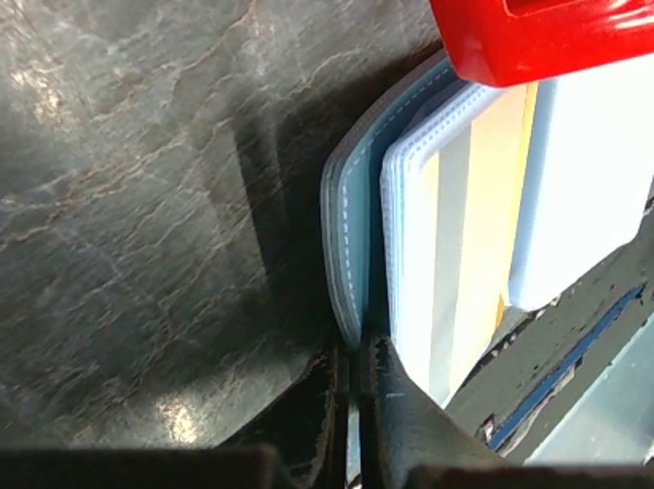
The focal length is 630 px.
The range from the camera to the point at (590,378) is 344 millimetres.
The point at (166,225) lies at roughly 103 millimetres from the camera.
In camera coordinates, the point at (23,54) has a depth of 78 millimetres.
